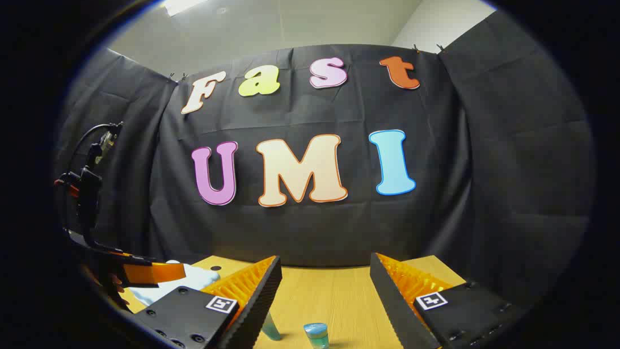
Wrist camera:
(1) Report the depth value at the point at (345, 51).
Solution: about 0.828 m
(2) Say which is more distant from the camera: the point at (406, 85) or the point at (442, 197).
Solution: the point at (406, 85)
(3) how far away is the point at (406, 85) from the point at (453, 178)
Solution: about 0.575 m
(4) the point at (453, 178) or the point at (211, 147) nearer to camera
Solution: the point at (453, 178)
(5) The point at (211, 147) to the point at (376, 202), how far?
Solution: about 0.781 m
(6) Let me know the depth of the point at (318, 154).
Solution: about 0.724 m
